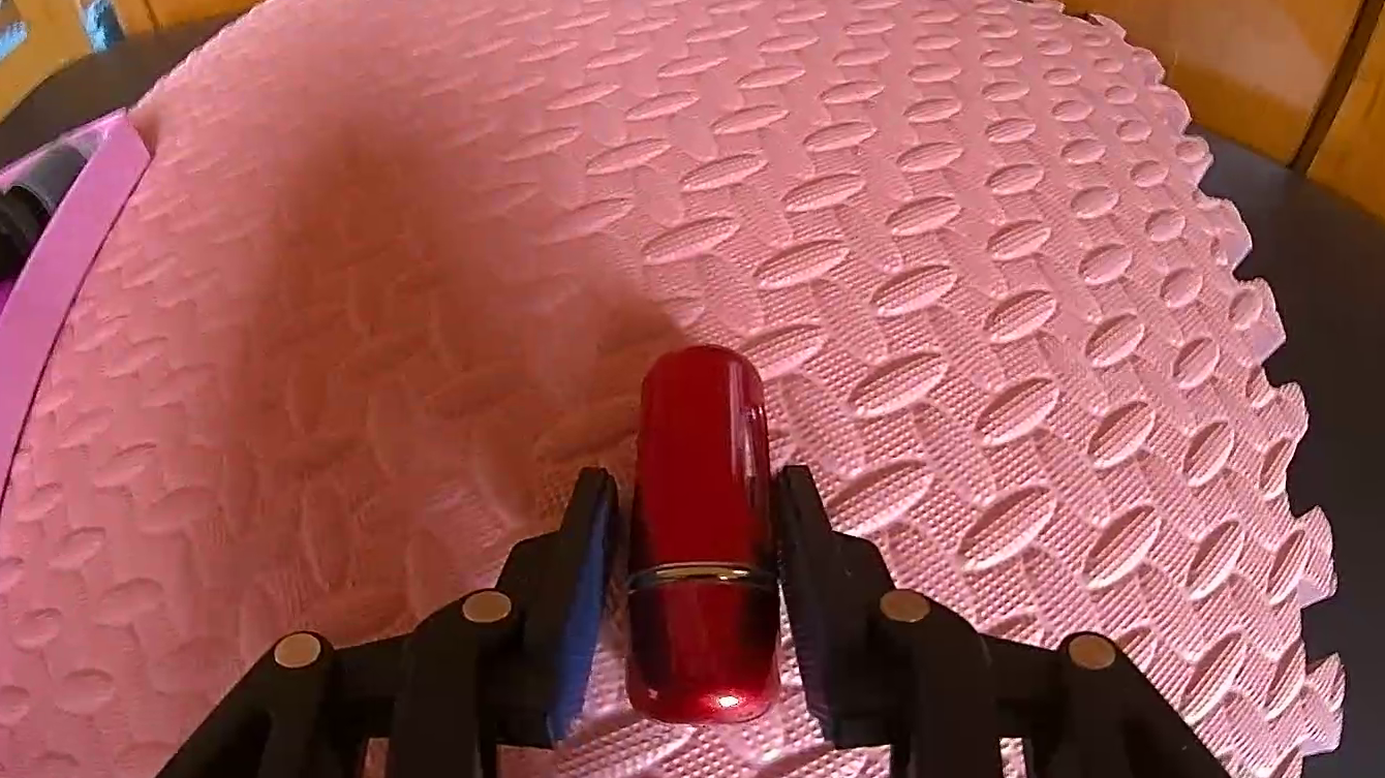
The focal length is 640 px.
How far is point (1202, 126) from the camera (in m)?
0.32
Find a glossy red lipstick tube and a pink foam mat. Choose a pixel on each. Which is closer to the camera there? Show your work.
Glossy red lipstick tube: at (696, 525), depth ≈ 10.3 cm
Pink foam mat: at (811, 218), depth ≈ 18.4 cm
Comparison: 10.3 < 18.4
Answer: glossy red lipstick tube
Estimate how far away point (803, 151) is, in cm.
20.4
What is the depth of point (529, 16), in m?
0.28
